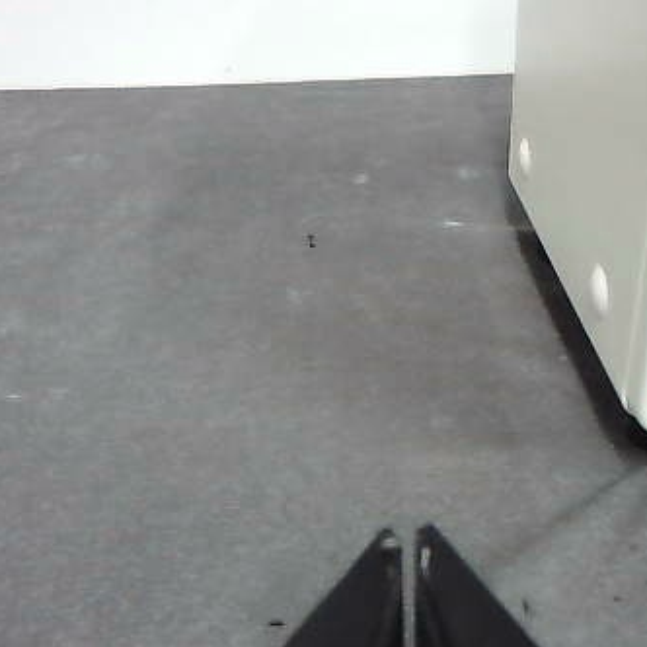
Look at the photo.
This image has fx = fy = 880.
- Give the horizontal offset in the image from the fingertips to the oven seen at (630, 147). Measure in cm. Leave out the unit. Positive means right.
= 6.7
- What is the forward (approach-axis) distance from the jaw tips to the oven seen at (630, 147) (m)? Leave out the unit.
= 0.158
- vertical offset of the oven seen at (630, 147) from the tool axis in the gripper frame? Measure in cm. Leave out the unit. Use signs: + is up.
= 3.3
